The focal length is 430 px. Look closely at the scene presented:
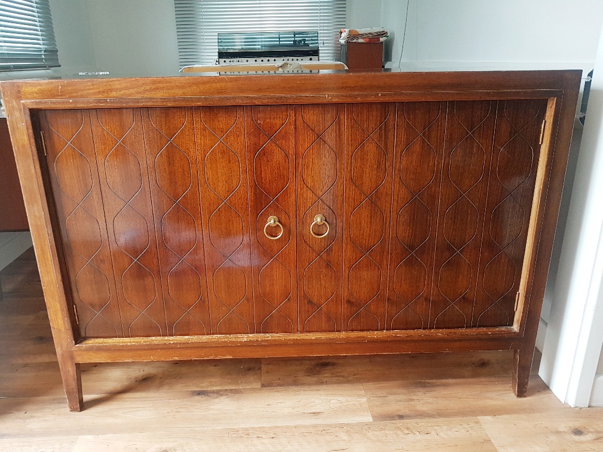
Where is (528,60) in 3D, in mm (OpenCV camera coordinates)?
(660, -481, 1241)

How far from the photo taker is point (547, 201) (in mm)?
1004

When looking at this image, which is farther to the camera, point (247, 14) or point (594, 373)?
point (247, 14)

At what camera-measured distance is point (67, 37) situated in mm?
2529

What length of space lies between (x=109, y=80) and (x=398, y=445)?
104 centimetres

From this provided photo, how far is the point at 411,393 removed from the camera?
3.85 ft

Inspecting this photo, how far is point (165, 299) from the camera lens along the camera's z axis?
41.8 inches

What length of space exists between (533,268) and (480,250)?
14cm

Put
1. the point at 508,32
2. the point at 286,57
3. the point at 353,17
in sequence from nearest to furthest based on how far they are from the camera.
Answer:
1. the point at 508,32
2. the point at 286,57
3. the point at 353,17

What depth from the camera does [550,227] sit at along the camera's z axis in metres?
1.02

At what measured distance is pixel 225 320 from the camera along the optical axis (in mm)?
1084

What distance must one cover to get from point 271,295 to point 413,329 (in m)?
0.38

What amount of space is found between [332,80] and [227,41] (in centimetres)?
240

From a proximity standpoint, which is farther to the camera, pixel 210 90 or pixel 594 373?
pixel 594 373

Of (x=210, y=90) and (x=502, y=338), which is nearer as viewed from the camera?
(x=210, y=90)

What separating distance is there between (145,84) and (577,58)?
1.07m

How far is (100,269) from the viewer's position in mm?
1033

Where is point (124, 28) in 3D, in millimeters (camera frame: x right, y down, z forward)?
(-1209, -1353, 2922)

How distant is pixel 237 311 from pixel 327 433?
1.21 ft

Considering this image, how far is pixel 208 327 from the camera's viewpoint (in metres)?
1.09

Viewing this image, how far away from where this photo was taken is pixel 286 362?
1.31 m

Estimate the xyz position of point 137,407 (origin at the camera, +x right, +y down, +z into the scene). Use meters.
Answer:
(-0.44, 0.48, 1.14)

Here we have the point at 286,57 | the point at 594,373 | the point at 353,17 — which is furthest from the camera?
the point at 353,17
